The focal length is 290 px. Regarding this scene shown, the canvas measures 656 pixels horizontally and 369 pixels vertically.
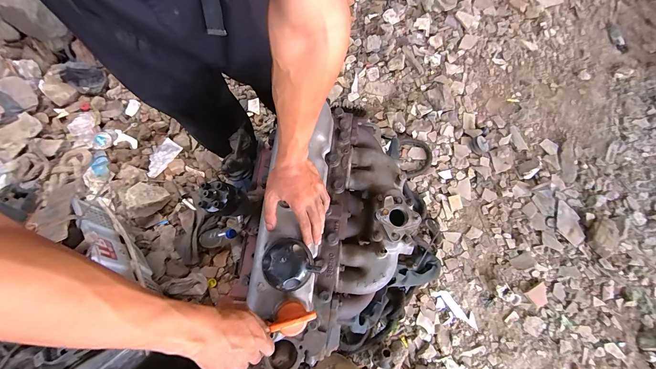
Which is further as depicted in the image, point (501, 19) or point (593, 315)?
point (501, 19)

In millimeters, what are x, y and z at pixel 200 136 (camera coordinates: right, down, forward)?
(-392, -146, 876)

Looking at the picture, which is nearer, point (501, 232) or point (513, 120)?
point (501, 232)

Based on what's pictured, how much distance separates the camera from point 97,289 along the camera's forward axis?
238 mm

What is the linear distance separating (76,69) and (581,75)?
94.12 inches

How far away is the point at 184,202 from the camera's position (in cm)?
119.4

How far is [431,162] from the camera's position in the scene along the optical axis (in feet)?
4.094

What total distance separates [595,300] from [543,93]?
0.947 meters

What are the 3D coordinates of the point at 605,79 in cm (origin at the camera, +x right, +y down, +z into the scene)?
(138.2, -52.3, 142.2)

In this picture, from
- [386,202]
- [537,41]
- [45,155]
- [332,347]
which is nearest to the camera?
[386,202]

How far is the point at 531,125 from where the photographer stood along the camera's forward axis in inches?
52.41

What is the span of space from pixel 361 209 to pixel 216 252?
754 mm

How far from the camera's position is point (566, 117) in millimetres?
1355

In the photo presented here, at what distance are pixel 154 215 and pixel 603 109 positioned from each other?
2.100 metres

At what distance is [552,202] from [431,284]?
24.52 inches

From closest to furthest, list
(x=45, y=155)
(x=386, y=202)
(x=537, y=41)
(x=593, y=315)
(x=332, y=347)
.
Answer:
(x=386, y=202)
(x=332, y=347)
(x=593, y=315)
(x=45, y=155)
(x=537, y=41)

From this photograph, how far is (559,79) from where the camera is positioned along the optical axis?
1428mm

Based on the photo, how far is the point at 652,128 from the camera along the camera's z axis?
1.277m

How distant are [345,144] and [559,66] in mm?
1488

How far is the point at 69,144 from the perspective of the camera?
4.071 ft

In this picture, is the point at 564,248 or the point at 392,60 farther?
the point at 392,60

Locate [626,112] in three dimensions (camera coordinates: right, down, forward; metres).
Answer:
(1.423, -0.343, 1.361)

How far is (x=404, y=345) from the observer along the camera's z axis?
39.59 inches
